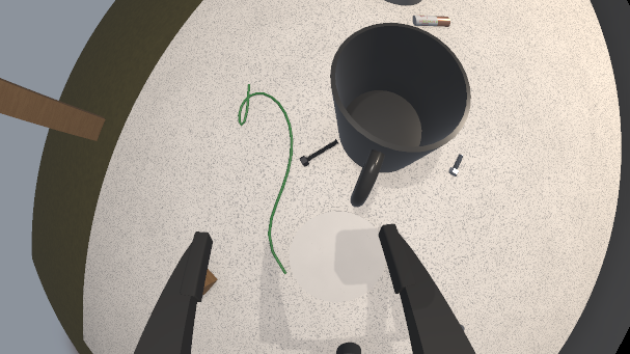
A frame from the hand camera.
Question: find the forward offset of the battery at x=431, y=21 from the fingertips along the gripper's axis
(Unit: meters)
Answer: 0.203m

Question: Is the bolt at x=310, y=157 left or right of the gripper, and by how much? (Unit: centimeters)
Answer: right: 1.9cm

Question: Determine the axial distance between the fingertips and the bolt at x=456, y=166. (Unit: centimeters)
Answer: 7.7cm

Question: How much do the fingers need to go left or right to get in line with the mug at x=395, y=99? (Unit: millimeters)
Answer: right: 109mm

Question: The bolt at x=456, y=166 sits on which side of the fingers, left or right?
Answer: right

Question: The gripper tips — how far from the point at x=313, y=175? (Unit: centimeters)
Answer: 12.0cm

